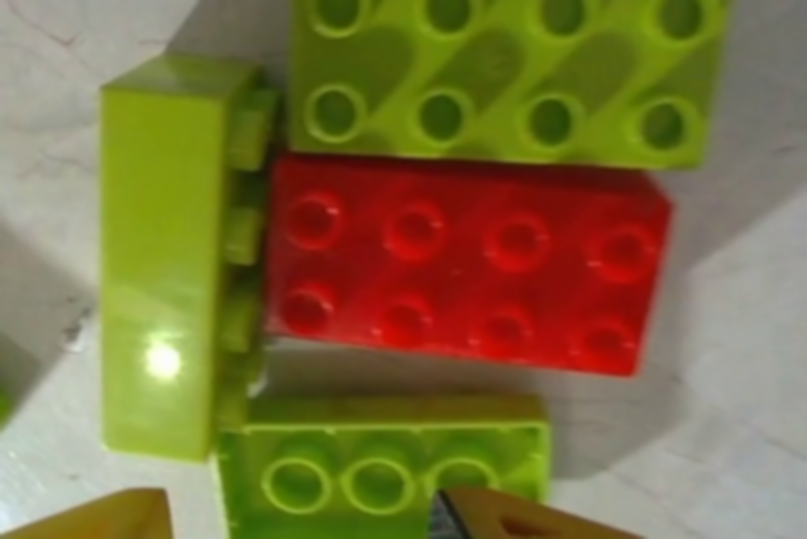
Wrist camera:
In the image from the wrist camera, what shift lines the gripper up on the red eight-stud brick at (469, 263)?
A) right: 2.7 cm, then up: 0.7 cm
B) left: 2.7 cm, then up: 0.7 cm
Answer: A
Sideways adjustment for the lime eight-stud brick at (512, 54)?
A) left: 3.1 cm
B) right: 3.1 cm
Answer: B
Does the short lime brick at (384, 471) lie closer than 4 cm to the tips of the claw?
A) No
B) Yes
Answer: A
